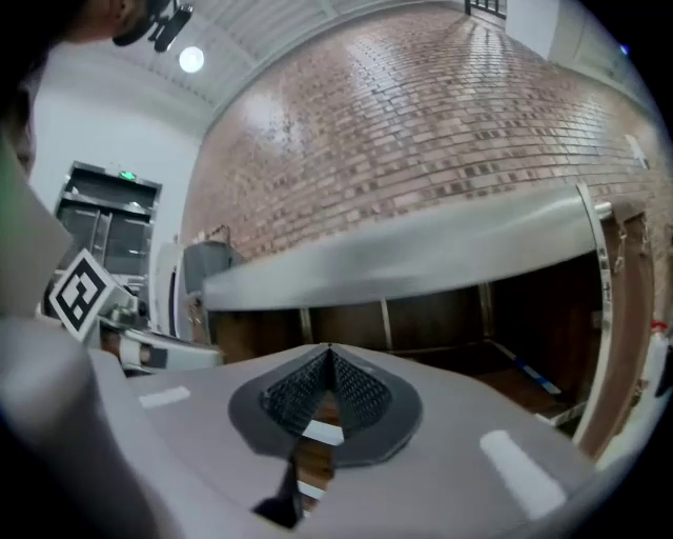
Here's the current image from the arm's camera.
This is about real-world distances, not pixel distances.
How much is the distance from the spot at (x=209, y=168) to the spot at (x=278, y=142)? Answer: Approx. 167.9 centimeters.
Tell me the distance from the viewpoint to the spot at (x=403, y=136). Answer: Approx. 63.9 centimeters.
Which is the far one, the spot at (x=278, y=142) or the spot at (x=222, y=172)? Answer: The spot at (x=222, y=172).
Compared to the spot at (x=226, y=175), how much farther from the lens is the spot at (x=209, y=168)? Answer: Approx. 37.1 centimeters.
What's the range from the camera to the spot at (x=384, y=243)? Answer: Approx. 16.5 centimeters.
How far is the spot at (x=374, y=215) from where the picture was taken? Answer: Approx. 69.4 centimeters.
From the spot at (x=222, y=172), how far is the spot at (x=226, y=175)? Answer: Approx. 20.4 centimeters.
